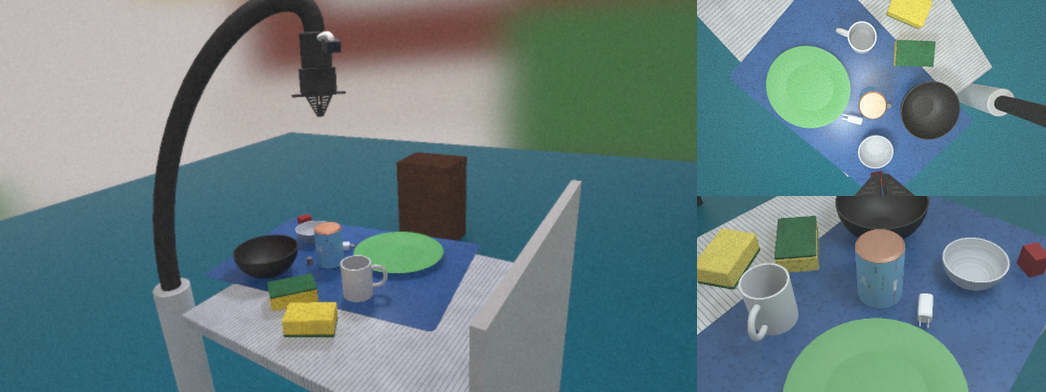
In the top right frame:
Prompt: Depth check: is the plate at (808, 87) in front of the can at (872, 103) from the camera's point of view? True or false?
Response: false

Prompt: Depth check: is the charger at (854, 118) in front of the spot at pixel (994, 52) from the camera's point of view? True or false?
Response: true

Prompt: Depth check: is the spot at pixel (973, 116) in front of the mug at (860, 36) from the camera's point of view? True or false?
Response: false

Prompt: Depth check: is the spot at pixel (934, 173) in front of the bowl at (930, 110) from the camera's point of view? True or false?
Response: false

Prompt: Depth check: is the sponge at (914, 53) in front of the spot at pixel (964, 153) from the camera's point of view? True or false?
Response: true

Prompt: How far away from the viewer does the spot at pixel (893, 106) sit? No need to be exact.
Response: 57 cm

